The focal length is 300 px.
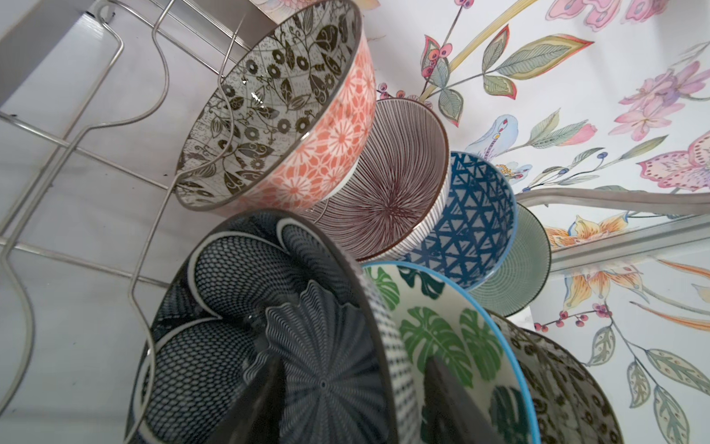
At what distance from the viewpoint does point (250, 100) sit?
184mm

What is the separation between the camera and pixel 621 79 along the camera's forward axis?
1.029 feet

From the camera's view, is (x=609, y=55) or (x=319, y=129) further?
(x=609, y=55)

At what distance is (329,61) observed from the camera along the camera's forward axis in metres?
0.168

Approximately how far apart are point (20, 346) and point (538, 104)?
18.04 inches

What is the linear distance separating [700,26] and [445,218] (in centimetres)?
29.0

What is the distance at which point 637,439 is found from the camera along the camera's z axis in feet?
1.565

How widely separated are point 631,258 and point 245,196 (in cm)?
70.1

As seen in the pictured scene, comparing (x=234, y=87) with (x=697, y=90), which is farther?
(x=697, y=90)

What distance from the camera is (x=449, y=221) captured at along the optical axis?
270 mm

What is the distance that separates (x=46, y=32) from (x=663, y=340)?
2.512ft

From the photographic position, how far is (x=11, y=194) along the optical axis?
0.430ft

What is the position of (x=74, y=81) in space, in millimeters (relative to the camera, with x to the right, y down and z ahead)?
(-158, -74, 160)

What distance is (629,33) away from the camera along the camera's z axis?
10.77 inches

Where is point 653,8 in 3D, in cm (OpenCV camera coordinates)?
(26.9, -17.9, 25.6)

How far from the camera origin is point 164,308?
0.387 feet

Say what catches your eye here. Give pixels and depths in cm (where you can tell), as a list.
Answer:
- dark blue bowl [262, 302]
- green leaf bowl [440, 334]: 16.1 cm
- blue triangle bowl [472, 219]: 25.7 cm
- striped bowl [394, 183]: 22.3 cm
- pale green bowl [522, 265]: 25.3 cm
- black-and-white floral bowl [279, 105]: 19.0 cm

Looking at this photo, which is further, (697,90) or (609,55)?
(697,90)
